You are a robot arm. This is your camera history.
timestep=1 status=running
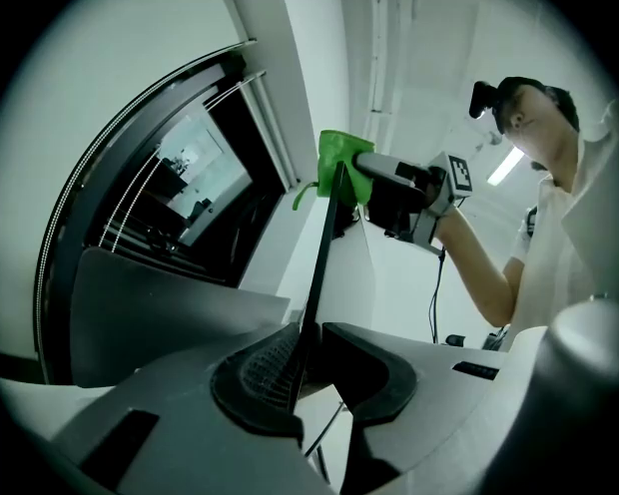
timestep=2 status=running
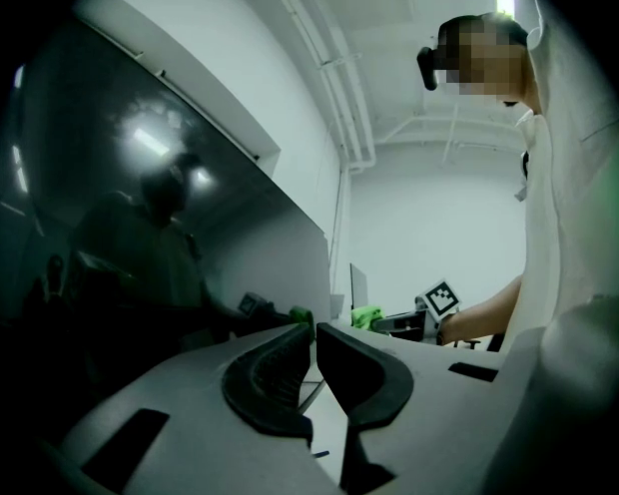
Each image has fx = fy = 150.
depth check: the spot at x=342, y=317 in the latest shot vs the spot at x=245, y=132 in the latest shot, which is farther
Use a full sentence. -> Between the spot at x=342, y=317 in the latest shot and the spot at x=245, y=132 in the latest shot, the object deeper in the scene is the spot at x=342, y=317 in the latest shot.
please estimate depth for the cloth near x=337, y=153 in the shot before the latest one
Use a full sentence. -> The estimated depth of the cloth near x=337, y=153 in the shot before the latest one from the camera is 177 mm.
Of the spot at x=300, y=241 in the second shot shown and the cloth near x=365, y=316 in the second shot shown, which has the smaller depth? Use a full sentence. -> Of the spot at x=300, y=241 in the second shot shown and the cloth near x=365, y=316 in the second shot shown, nearest the camera position is the spot at x=300, y=241 in the second shot shown.
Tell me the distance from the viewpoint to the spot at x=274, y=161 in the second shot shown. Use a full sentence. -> The distance between the lens and the spot at x=274, y=161 in the second shot shown is 776 mm.
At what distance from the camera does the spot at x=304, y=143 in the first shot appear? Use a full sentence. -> The estimated depth of the spot at x=304, y=143 in the first shot from the camera is 724 mm.
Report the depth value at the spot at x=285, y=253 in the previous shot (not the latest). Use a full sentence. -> The camera sees the spot at x=285, y=253 in the previous shot (not the latest) at a depth of 883 mm.
